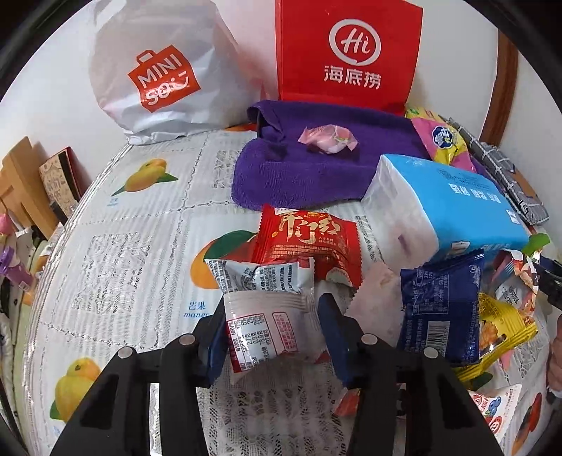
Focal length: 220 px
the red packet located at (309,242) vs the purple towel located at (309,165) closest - the red packet
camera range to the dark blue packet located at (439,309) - 7.8 centimetres
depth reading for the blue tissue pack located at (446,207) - 9.8 centimetres
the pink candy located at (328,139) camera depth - 21.0 centimetres
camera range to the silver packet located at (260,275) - 10.8 centimetres
